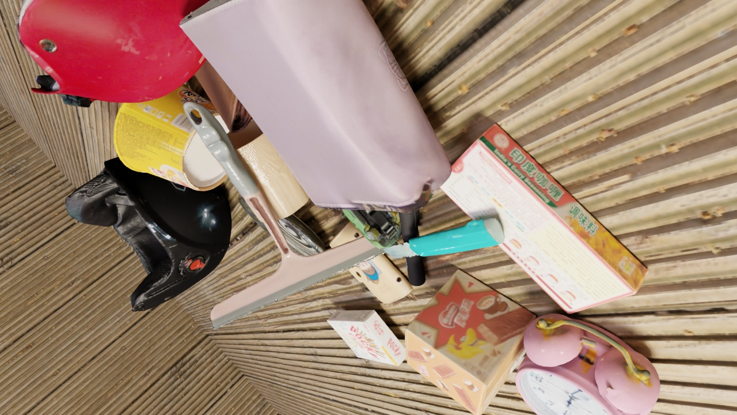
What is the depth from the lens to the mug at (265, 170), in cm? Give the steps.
Edge pixels: (245, 128), (295, 212)
Real size parallel to the image plane ≈ 12.1 cm
Size in the image = √((295 − 245)² + (212 − 128)²) = 98 px
Focal length ≈ 530 px
Depth = focal length × real size ÷ size in the image = 530 × 12.1 ÷ 98 = 65.4 cm
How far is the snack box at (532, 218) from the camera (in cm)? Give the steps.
Edge pixels: (467, 148), (620, 298)
Real size parallel to the image plane ≈ 16.7 cm
Size in the image = √((620 − 467)² + (298 − 148)²) = 214 px
Depth = focal length × real size ÷ size in the image = 530 × 16.7 ÷ 214 = 41.4 cm
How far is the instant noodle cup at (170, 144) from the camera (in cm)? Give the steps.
Edge pixels: (113, 130), (228, 130)
Real size parallel to the image plane ≈ 15.3 cm
Size in the image = 228 − 113 = 115 px
Depth = focal length × real size ÷ size in the image = 530 × 15.3 ÷ 115 = 70.5 cm
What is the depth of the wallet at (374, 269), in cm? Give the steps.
Edge pixels: (337, 234), (404, 297)
Real size parallel to the image plane ≈ 12.0 cm
Size in the image = √((404 − 337)² + (297 − 234)²) = 92 px
Depth = focal length × real size ÷ size in the image = 530 × 12.0 ÷ 92 = 69.1 cm
